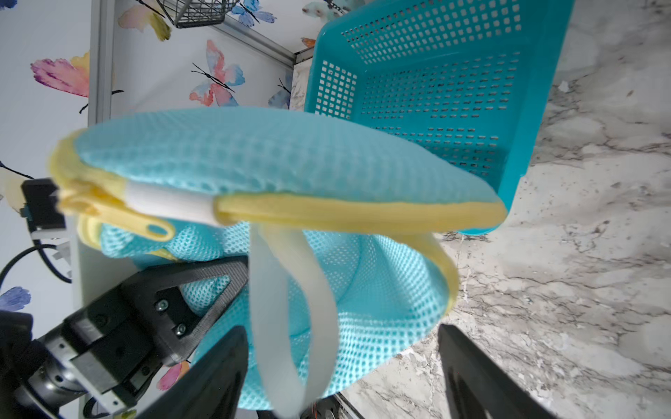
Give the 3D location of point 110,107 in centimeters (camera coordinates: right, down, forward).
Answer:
(-45.3, -18.7, 46.8)

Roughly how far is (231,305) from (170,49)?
24.44 inches

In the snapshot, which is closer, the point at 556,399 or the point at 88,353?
the point at 88,353

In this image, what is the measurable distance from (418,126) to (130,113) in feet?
1.934

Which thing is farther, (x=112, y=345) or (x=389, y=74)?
(x=389, y=74)

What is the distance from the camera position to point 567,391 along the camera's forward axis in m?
0.260

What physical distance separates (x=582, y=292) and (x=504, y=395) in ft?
0.968

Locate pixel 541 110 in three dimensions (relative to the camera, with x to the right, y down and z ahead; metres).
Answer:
(0.179, -0.079, 0.204)

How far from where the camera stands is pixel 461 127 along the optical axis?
1.125ft

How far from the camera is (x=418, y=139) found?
1.275 feet

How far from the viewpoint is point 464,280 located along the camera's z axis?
33.6 cm

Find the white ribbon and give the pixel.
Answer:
(276, 327)

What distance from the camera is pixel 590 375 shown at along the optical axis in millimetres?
248

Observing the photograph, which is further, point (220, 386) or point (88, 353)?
point (88, 353)

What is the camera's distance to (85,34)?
1.416 ft

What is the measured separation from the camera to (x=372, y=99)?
454mm

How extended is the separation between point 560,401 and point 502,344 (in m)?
0.068

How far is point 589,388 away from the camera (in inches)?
9.79
